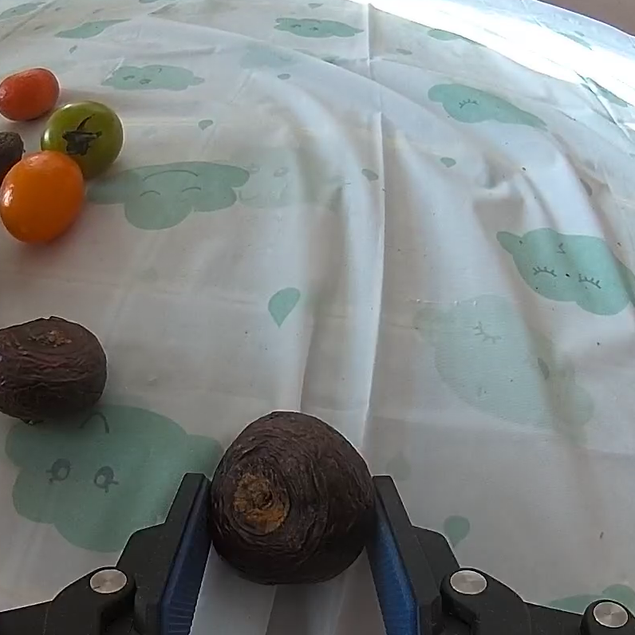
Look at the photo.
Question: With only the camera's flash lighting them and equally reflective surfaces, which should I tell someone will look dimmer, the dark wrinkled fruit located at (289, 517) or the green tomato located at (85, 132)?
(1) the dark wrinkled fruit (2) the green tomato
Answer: (2)

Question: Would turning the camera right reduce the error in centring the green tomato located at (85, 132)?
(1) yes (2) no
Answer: (2)

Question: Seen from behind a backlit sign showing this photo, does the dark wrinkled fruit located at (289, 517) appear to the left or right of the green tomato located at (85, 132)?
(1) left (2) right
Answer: (1)

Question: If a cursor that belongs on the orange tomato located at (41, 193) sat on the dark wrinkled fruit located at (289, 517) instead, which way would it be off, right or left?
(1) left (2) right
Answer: (2)

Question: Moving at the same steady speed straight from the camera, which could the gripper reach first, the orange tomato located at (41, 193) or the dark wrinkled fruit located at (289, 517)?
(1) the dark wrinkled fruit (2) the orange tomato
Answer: (1)

